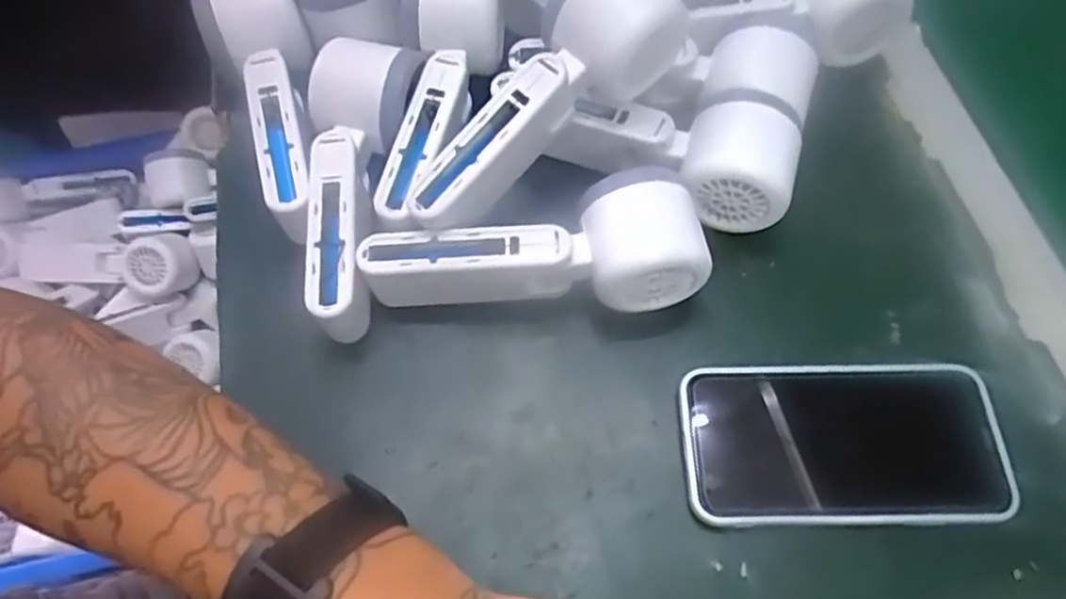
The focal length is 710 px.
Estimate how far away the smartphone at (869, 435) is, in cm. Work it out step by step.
Edges: (683, 450), (1006, 445)
True size parallel to the image plane: about 15.1 cm
Apparent size = sqrt((1006 - 683)^2 + (450 - 445)^2) = 323 px
Distance from the camera = focal length * true size / apparent size = 710 * 15.1 / 323 = 33.2 cm
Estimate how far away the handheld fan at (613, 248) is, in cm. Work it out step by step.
Edges: (379, 301), (699, 222)
True size parallel to the image plane: about 16.5 cm
Apparent size = sqrt((699 - 379)^2 + (301 - 222)^2) = 330 px
Distance from the camera = focal length * true size / apparent size = 710 * 16.5 / 330 = 35.5 cm
